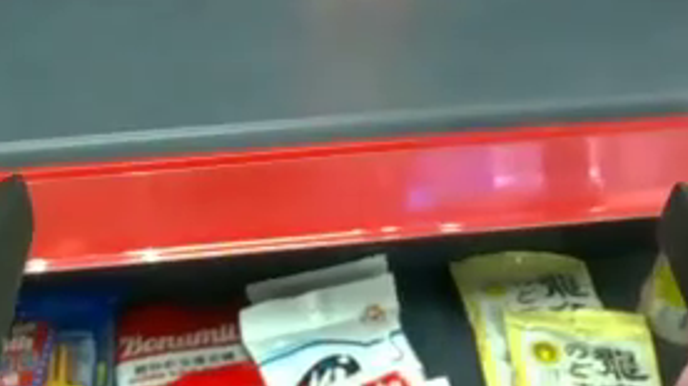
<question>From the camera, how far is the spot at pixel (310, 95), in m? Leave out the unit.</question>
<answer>0.337</answer>
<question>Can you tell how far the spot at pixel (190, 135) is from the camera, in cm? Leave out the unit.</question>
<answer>31.6</answer>
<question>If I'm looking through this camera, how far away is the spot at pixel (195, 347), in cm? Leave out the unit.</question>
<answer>73.1</answer>
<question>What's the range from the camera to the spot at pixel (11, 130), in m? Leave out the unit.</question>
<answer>0.315</answer>
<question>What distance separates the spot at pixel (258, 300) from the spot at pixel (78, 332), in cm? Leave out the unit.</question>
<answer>16.3</answer>
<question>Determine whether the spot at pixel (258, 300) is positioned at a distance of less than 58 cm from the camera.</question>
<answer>nope</answer>
